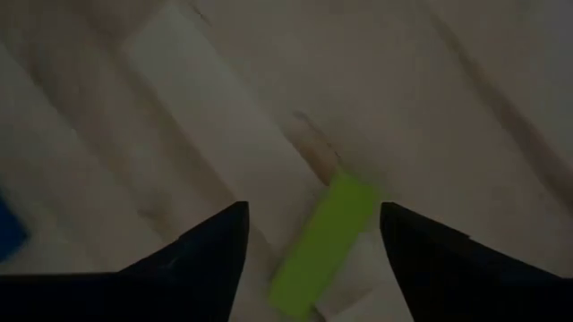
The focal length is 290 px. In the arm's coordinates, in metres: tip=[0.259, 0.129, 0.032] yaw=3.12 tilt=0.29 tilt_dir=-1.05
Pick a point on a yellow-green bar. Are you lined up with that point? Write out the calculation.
Yellow-green bar: pixel (324, 241)
Spot straight below the gripper: (321, 189)
Error right in the picture ≈ 0.003 m
Error up in the picture ≈ -0.025 m
Picture right, in the arm's axes = (cos(yaw), sin(yaw)) = (cos(3.12), sin(3.12)) = (-1.000, 0.022)
Picture up, in the arm's axes = (-sin(yaw), cos(yaw)) = (-0.022, -1.000)
Move = error right × picture right + error up × picture up = 0.003 × (-1.000, 0.022) + (-0.025) × (-0.022, -1.000) = (-0.002, 0.025) m
Goal = tip + move = (0.259, 0.129) + (-0.002, 0.025) = (0.257, 0.154) m
Distance to move = √((-0.002)² + 0.025²) = 0.025 m
Lined up (within 0.02 m)? 0.025 ≥ 0.02, so no
